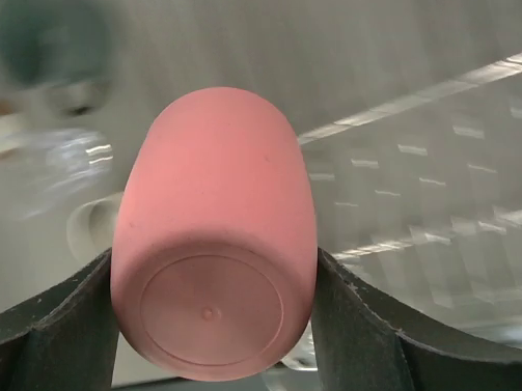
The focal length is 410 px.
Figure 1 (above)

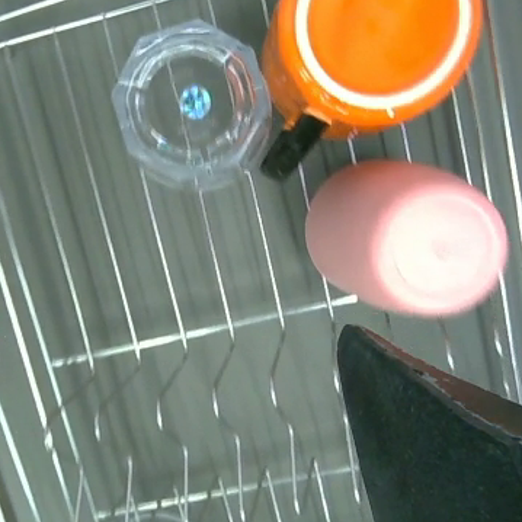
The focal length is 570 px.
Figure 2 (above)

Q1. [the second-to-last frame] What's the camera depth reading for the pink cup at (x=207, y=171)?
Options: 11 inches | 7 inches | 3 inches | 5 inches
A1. 5 inches

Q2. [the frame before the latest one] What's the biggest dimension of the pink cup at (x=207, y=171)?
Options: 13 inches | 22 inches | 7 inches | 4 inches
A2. 4 inches

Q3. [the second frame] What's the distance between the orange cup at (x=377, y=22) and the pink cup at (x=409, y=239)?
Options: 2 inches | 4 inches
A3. 4 inches

